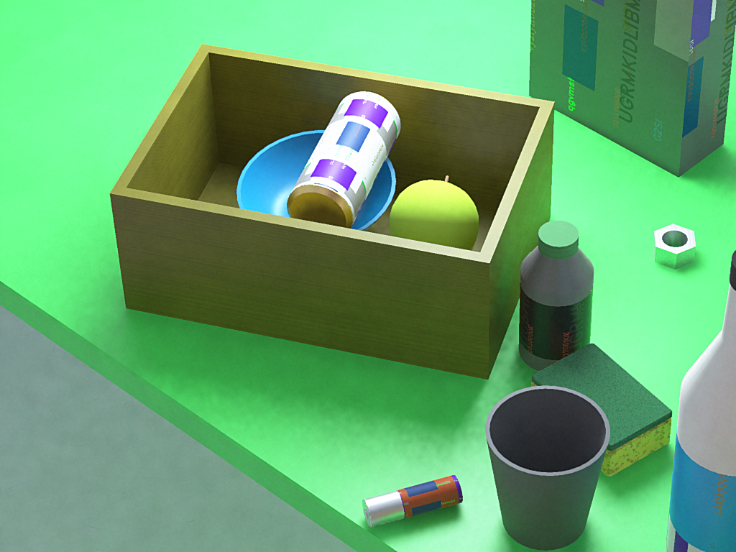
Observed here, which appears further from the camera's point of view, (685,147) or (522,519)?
(685,147)

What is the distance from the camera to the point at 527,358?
1.679 m

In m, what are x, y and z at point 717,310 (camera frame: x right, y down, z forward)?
(0.276, 0.027, 1.724)

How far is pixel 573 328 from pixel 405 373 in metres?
0.136

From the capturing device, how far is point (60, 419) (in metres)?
2.929

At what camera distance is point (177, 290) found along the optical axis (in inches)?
67.44

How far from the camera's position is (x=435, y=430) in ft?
5.365

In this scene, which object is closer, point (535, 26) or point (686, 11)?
point (686, 11)

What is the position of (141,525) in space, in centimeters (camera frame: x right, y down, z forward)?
(-29.0, 31.8, 278.5)

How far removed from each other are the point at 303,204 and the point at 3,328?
4.893 feet

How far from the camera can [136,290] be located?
1727 millimetres

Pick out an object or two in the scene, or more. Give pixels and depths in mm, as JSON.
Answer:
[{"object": "cup", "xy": [546, 445], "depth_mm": 1563}, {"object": "bottle", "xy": [555, 297], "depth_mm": 1622}]

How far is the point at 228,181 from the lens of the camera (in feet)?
6.087

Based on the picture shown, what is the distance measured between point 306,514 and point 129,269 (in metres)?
0.253

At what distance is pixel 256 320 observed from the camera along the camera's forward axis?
1.708 m

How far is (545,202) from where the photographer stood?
5.824ft

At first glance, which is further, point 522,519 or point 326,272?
point 326,272

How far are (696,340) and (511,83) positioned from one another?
0.360m
